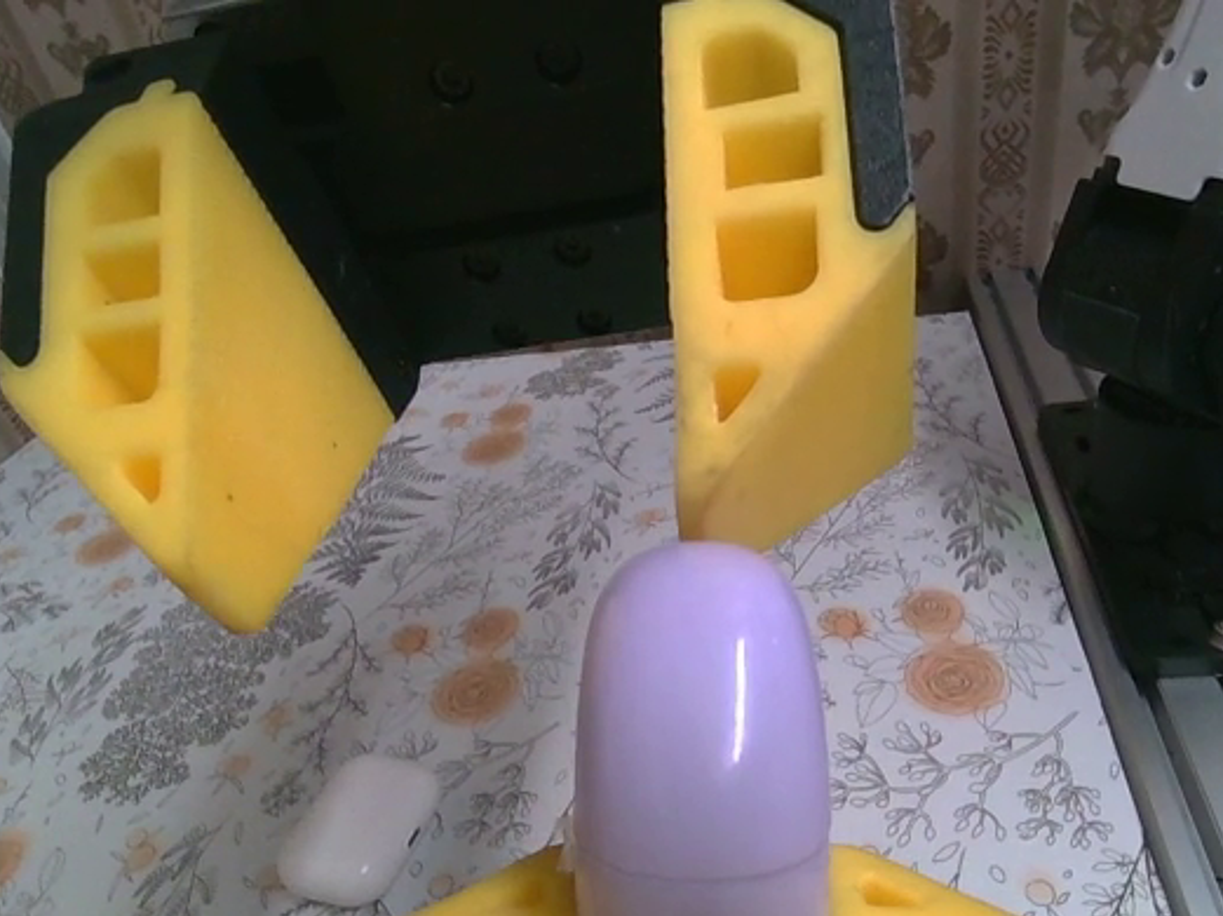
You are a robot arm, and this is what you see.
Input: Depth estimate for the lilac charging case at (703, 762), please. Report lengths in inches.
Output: 2.6 in
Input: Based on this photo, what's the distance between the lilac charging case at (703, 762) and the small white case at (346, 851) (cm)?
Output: 29.2 cm
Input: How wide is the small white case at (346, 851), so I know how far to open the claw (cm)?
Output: 5.6 cm
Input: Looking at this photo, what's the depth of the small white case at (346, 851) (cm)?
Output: 31.7 cm
